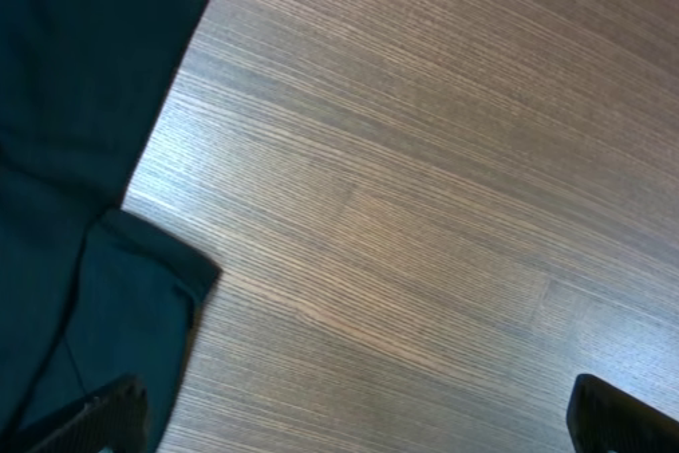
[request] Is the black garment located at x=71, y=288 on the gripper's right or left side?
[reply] left
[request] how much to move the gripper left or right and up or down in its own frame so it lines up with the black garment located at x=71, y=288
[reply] 17.7 cm to the left, then 6.9 cm down
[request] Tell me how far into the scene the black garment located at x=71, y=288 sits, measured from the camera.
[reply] 26.3 cm
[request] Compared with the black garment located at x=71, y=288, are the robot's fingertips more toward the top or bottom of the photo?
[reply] bottom
